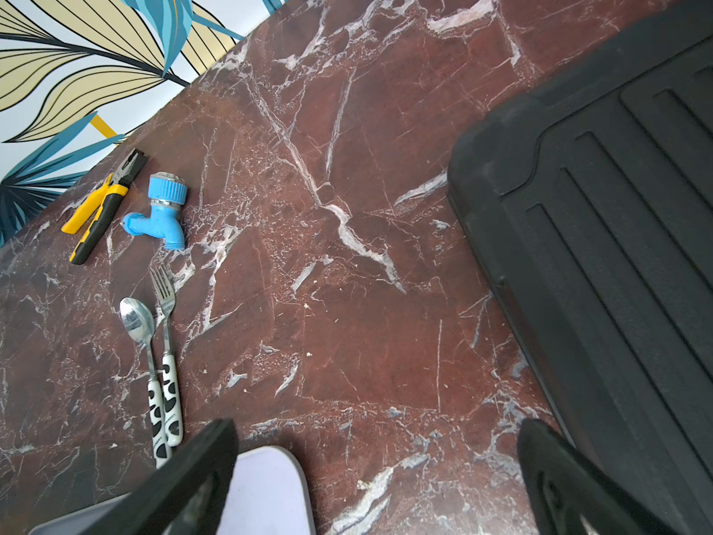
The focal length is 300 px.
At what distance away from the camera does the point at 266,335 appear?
291mm

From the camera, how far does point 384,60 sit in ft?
0.988

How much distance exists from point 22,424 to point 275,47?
57.5cm

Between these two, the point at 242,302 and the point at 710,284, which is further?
the point at 242,302

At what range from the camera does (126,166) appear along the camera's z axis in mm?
442

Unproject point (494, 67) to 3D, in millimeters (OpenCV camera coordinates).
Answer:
(119, -159, 248)

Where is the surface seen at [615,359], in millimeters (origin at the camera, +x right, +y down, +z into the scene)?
(106, 35, 116)

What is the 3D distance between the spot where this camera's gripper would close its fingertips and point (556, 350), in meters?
0.091

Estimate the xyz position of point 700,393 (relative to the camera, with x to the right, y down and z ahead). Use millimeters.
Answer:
(127, 44, 103)

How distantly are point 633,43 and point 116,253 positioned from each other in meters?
0.552

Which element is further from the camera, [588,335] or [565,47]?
[565,47]

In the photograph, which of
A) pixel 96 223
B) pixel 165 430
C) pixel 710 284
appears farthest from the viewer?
pixel 96 223

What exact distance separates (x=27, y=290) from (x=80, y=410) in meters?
0.265

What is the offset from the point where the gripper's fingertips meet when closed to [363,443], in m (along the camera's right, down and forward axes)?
(0.000, 0.075, 0.134)

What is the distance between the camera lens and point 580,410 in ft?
0.401

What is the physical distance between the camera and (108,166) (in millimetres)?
504

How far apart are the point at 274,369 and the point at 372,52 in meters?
0.310

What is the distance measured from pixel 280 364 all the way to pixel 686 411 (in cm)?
25.8

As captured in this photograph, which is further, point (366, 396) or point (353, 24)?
point (353, 24)

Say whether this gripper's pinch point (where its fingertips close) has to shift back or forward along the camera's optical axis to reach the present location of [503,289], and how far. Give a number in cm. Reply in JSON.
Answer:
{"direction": "forward", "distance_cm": 5.7}

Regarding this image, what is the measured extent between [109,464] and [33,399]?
0.642ft

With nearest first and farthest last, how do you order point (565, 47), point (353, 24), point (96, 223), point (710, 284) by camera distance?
point (710, 284), point (565, 47), point (353, 24), point (96, 223)

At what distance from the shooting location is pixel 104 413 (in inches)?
14.45

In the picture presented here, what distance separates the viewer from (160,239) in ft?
1.295

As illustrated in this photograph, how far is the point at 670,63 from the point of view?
128 millimetres

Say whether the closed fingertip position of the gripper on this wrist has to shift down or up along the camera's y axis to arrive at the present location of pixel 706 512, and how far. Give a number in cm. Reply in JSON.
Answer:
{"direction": "down", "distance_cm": 3.0}

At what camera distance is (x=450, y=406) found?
209 mm
